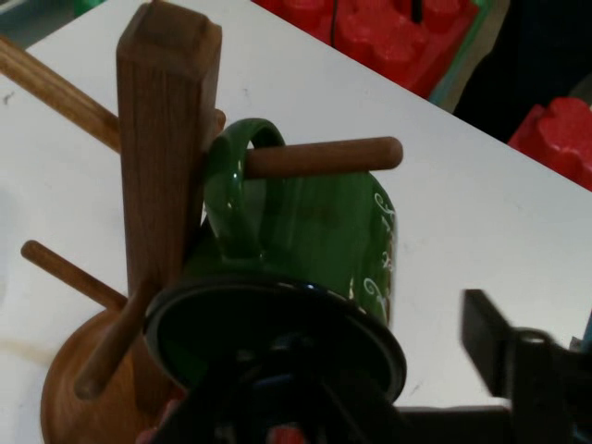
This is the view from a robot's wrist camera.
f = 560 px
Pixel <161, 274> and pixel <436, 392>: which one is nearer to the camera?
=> pixel <161, 274>
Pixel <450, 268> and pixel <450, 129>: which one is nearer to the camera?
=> pixel <450, 268>
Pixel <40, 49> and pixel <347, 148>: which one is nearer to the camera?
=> pixel <347, 148>
